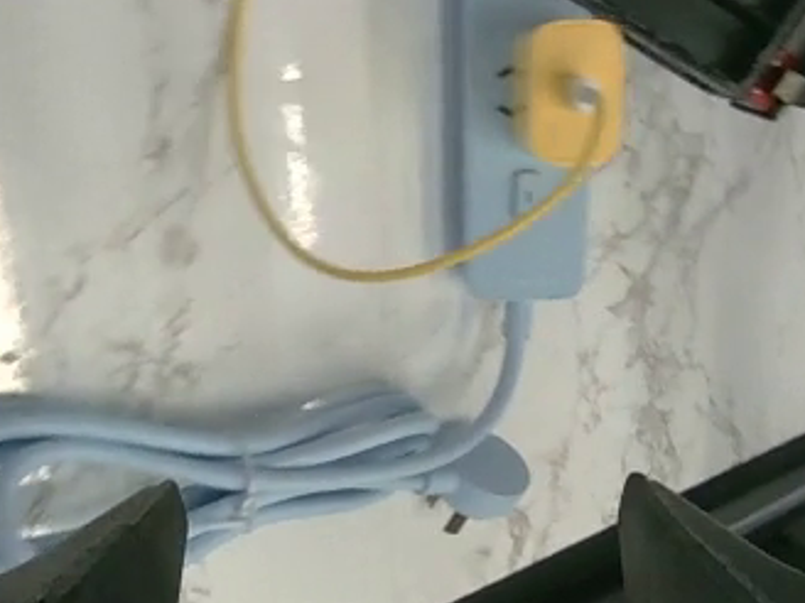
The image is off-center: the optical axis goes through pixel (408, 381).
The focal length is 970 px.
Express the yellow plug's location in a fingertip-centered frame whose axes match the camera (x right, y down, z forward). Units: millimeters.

(50, -115, 137)

